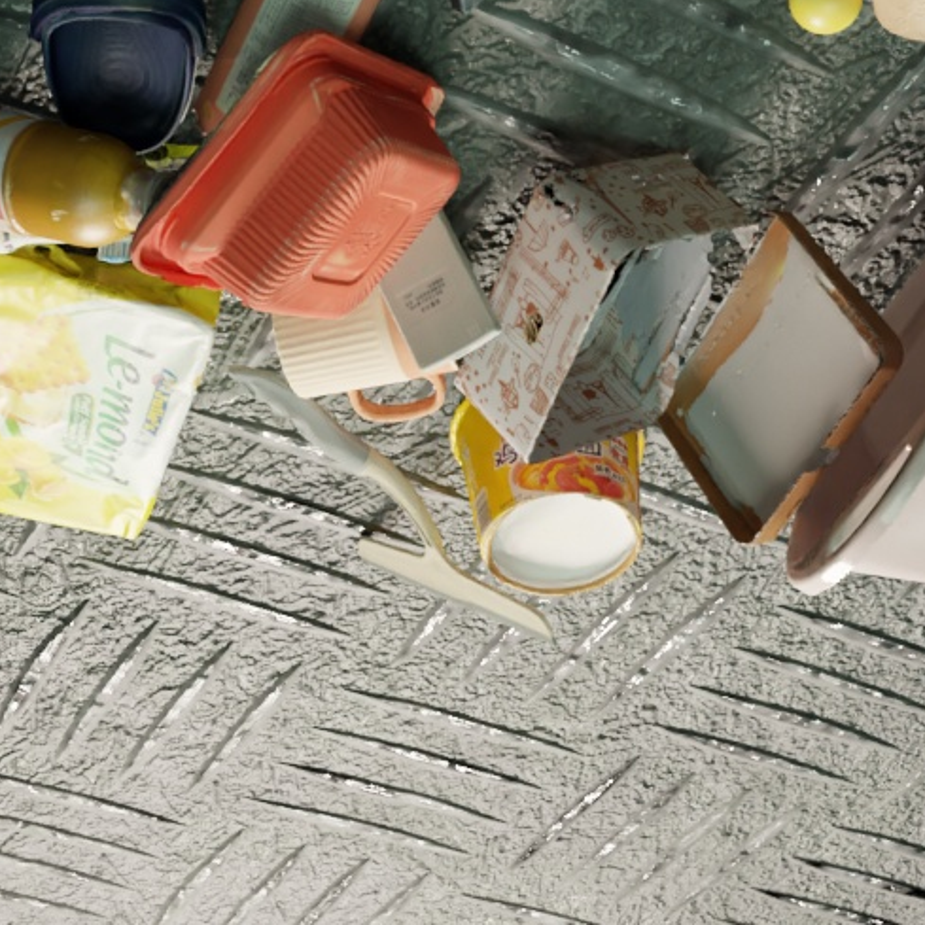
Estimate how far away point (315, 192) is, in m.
0.917
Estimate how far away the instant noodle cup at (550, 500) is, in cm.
119.3
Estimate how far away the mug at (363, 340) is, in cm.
111.1
